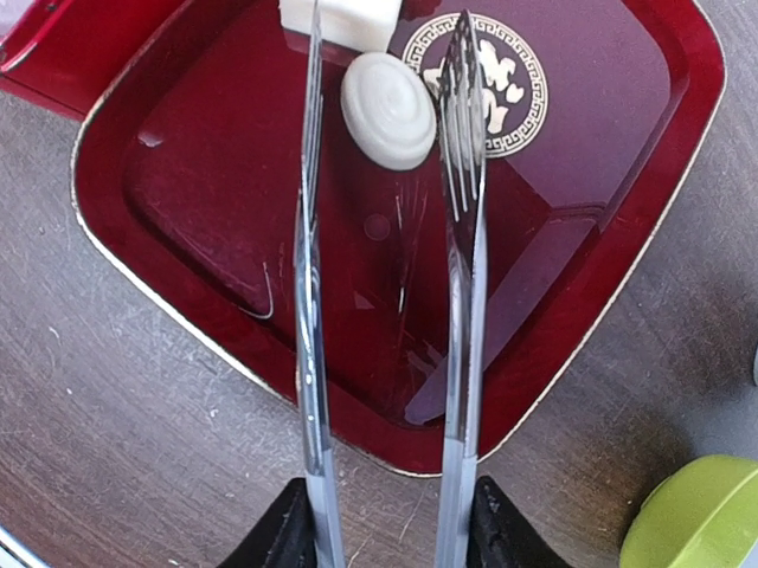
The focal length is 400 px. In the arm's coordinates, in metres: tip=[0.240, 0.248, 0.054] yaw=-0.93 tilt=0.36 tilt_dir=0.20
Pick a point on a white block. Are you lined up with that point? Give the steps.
White block: at (361, 26)
Spot straight below the gripper: (378, 451)
Gap right in the image ≈ -0.003 m
Gap up in the image ≈ 0.128 m
Image right, in the arm's axes = (cos(yaw), sin(yaw)) = (cos(-0.93), sin(-0.93)) = (0.598, -0.802)
Image up, in the arm's axes = (-sin(yaw), cos(yaw)) = (0.802, 0.598)
Move = gap right · image right + gap up · image up = -0.003 · (0.598, -0.802) + 0.128 · (0.802, 0.598) = (0.101, 0.079) m
Target = tip + move = (0.240, 0.248) + (0.101, 0.079) = (0.341, 0.327) m
Length of the move = √(0.101² + 0.079²) = 0.128 m
Lined up (within 0.02 m)? 0.128 ≥ 0.02, so no
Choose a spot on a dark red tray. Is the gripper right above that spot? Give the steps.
Dark red tray: at (187, 153)
Spot straight below the gripper: (378, 451)
Gap right in the image ≈ -0.057 m
Gap up in the image ≈ 0.094 m
Image right, in the arm's axes = (cos(yaw), sin(yaw)) = (cos(-0.93), sin(-0.93)) = (0.598, -0.802)
Image up, in the arm's axes = (-sin(yaw), cos(yaw)) = (0.802, 0.598)
Move = gap right · image right + gap up · image up = -0.057 · (0.598, -0.802) + 0.094 · (0.802, 0.598) = (0.041, 0.102) m
Target = tip + move = (0.240, 0.248) + (0.041, 0.102) = (0.281, 0.350) m
Length of the move = √(0.041² + 0.102²) = 0.110 m
Lined up (within 0.02 m)? 0.110 ≥ 0.02, so no
